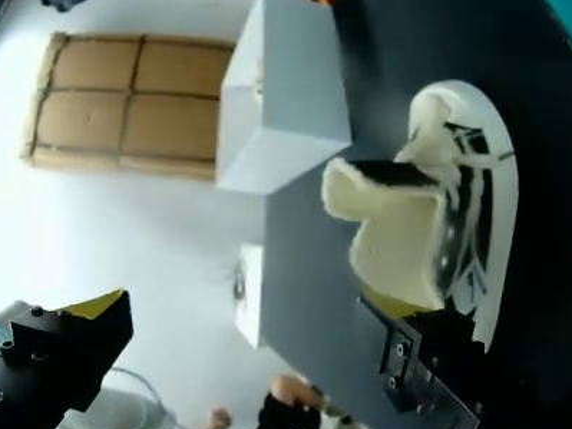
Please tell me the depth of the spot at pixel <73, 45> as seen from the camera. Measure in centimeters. The z-distance from the camera to the spot at pixel <73, 45> is 121.0 centimeters.
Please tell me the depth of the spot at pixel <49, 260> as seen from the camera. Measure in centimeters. The z-distance from the camera to the spot at pixel <49, 260> is 120.7 centimeters.
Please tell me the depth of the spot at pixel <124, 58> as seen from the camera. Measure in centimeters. The z-distance from the camera to the spot at pixel <124, 58> is 131.7 centimeters.
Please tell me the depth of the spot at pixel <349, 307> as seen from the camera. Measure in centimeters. The z-distance from the camera to the spot at pixel <349, 307> is 41.3 centimeters.
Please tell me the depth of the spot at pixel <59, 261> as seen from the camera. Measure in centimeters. The z-distance from the camera to the spot at pixel <59, 261> is 122.9 centimeters.
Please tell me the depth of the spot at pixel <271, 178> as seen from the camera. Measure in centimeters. The z-distance from the camera to the spot at pixel <271, 178> is 62.2 centimeters.
